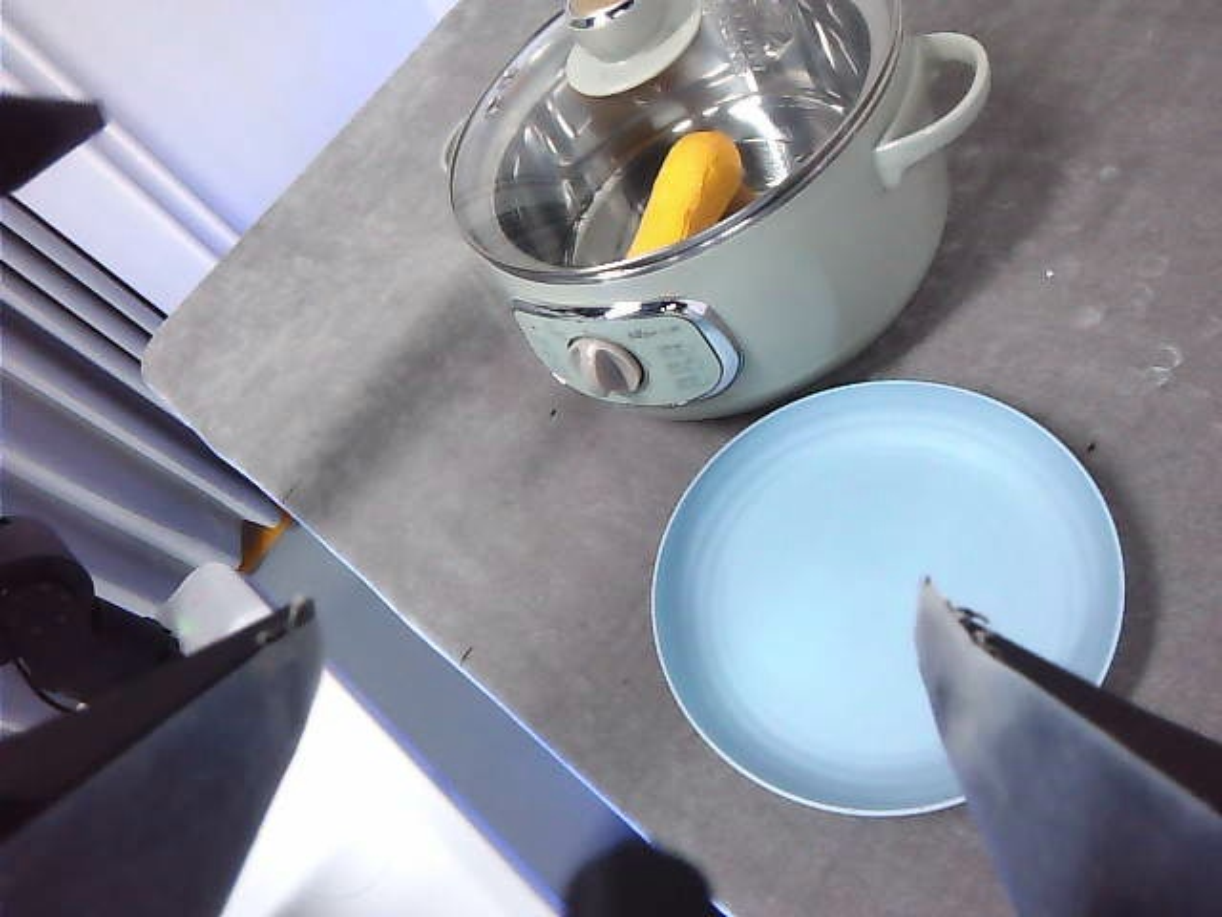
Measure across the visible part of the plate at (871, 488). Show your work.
Real span ≈ 19.8 cm
Opposite edges: (707, 738), (1057, 440)
Apparent span = sqrt((1057 - 707)^2 + (738 - 440)^2) = 460 px
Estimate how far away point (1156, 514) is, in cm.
36.1
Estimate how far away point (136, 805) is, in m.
0.086
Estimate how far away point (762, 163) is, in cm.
52.3
